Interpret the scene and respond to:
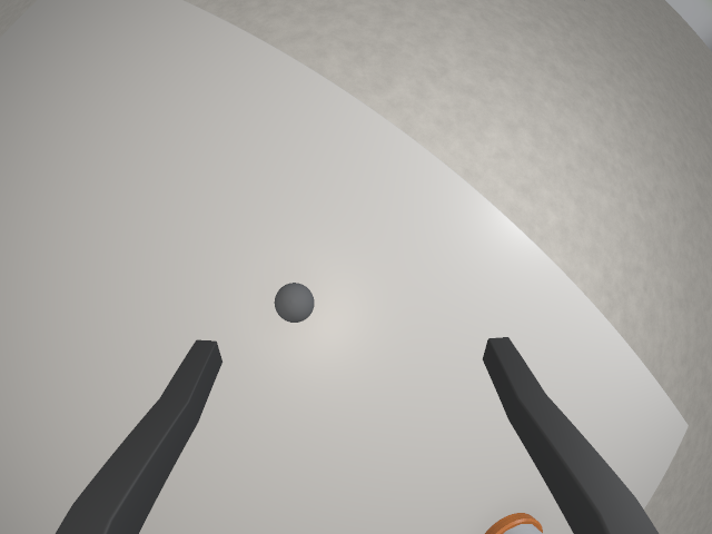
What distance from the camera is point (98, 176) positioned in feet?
1.179

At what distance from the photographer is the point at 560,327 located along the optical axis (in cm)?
37.7

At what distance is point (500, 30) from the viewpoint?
1.220 metres

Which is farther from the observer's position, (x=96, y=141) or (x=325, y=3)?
(x=325, y=3)

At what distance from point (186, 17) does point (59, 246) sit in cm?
41.0

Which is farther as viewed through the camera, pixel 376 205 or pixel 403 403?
pixel 376 205

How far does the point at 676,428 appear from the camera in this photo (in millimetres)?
367

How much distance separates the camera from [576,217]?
1080mm

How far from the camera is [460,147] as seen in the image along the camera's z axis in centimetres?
107.8

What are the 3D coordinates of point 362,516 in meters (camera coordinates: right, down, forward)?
(0.007, 0.285, 0.320)

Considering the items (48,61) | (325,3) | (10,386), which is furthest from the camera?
(325,3)

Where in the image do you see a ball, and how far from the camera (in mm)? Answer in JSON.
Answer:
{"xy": [294, 303], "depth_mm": 317}

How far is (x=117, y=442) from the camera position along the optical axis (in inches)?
12.11

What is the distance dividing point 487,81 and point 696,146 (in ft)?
5.297

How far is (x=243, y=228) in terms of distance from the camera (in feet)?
1.196

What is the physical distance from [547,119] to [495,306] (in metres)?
1.173

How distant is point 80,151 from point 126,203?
139mm

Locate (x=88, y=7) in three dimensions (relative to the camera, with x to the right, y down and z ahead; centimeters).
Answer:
(-56.1, -54.5, 41.3)
